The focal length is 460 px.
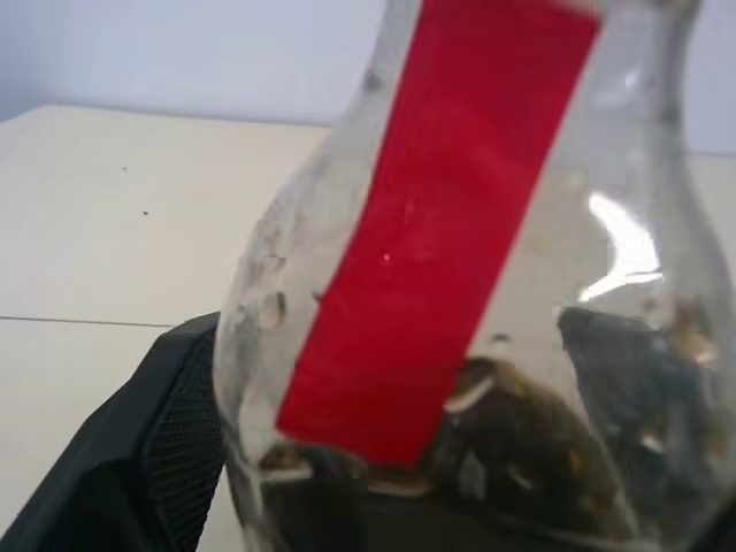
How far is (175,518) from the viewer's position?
68 mm

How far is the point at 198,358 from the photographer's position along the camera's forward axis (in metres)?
0.066

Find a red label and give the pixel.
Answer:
[449,231]

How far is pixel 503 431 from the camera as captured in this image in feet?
0.200

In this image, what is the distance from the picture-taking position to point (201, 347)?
0.221ft

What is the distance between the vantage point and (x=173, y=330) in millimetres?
75
